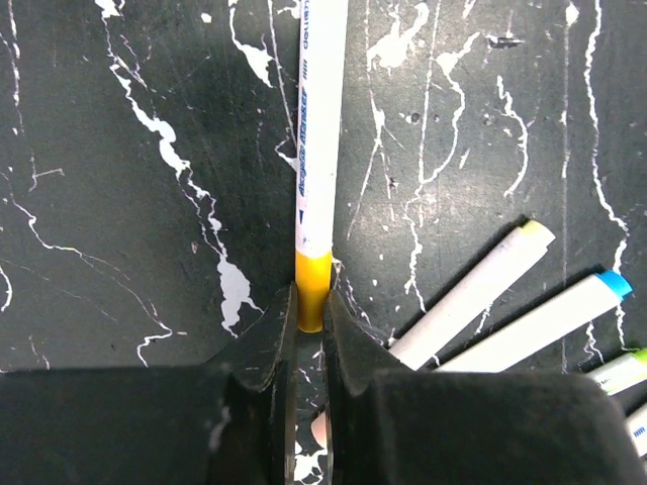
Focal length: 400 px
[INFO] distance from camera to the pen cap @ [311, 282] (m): 0.138
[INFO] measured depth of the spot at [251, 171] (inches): 5.2
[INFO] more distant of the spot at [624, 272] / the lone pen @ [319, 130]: spot at [624, 272]
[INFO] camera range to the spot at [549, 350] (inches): 6.5
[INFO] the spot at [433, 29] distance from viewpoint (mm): 120
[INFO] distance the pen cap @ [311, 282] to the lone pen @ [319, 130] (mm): 51
